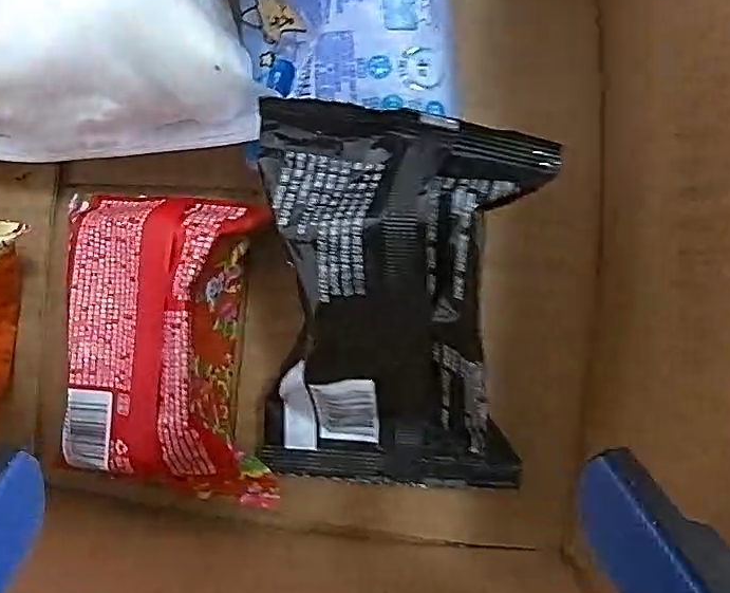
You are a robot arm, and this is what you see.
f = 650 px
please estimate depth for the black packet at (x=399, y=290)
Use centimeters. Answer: about 17.0 cm
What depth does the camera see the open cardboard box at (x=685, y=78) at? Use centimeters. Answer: about 14.8 cm
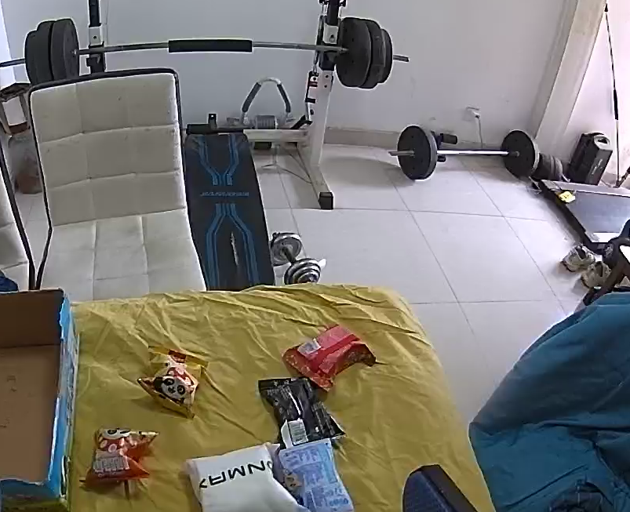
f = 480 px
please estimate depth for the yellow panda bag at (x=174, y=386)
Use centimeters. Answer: about 55.9 cm
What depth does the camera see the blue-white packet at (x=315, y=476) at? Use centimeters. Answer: about 49.9 cm
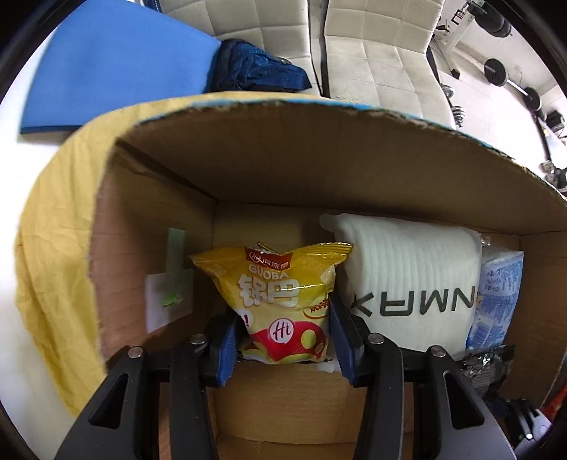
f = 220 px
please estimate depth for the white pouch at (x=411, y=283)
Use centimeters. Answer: about 9.4 cm
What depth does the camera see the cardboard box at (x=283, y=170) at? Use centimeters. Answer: about 8.8 cm
